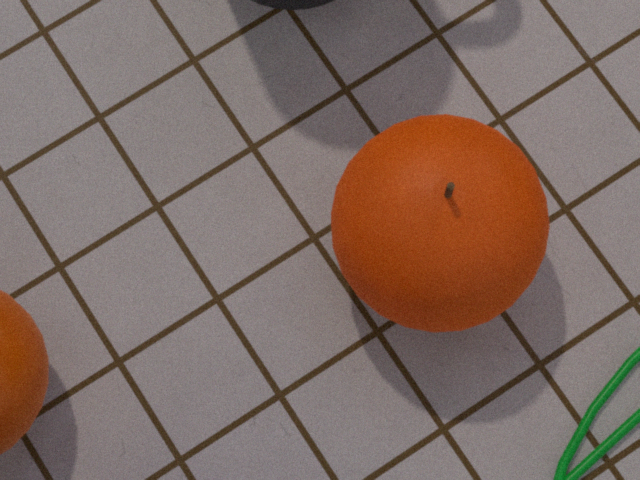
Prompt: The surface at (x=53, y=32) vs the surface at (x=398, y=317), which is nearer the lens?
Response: The surface at (x=398, y=317)

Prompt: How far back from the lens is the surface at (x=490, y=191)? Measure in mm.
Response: 431 mm

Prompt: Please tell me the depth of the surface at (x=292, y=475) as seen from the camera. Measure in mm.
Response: 475 mm

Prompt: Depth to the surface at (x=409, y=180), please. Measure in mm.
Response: 431 mm

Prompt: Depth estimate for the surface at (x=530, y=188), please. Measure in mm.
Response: 441 mm

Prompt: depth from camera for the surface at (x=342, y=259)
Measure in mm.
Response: 451 mm

